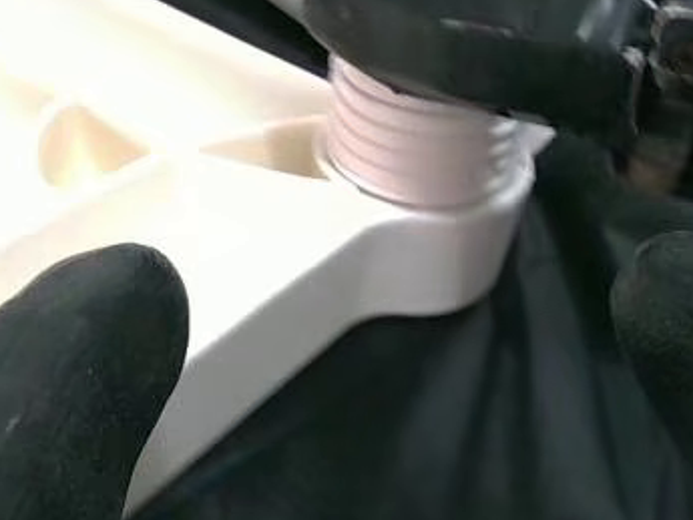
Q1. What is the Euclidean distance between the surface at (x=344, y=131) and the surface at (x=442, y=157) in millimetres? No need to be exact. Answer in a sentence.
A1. My estimate is 24 mm.

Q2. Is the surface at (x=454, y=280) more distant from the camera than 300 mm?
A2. No.

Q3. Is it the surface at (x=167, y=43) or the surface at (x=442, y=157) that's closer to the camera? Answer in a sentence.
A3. The surface at (x=442, y=157) is the nearer one.

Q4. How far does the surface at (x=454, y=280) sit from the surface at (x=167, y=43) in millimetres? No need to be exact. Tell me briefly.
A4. Just about 111 mm.

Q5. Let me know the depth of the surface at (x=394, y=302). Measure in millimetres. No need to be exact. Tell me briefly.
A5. Estimated at 198 mm.

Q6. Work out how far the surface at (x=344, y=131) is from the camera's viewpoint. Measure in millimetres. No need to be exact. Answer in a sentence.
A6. It's 186 mm away.

